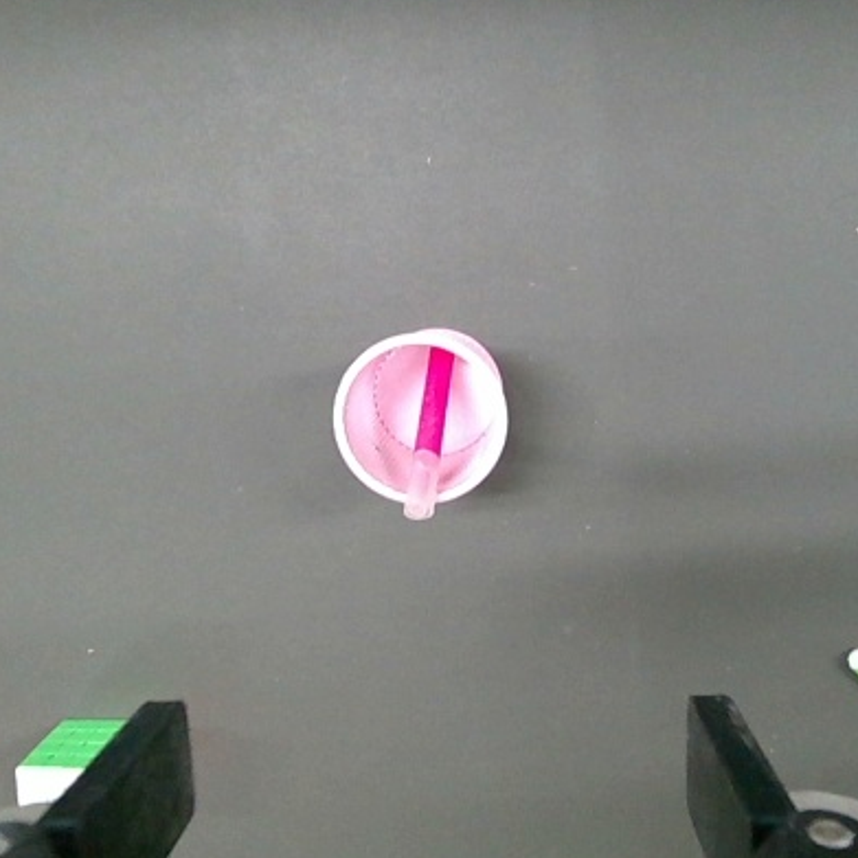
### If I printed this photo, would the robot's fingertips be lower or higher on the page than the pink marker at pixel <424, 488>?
Lower

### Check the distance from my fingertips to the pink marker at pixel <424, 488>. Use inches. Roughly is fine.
11 inches

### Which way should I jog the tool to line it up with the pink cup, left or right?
Left

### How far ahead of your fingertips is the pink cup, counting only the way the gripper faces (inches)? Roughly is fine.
13 inches

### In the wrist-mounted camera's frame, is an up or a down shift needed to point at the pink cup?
Up

